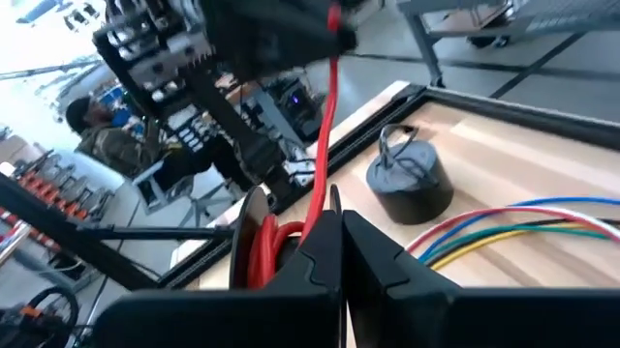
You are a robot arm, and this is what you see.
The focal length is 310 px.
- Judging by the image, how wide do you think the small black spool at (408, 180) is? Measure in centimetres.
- To fit around the small black spool at (408, 180), the fingers should spread 9.9 cm.
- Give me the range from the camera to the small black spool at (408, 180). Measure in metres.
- The z-distance from the camera to the small black spool at (408, 180) is 0.413 m.
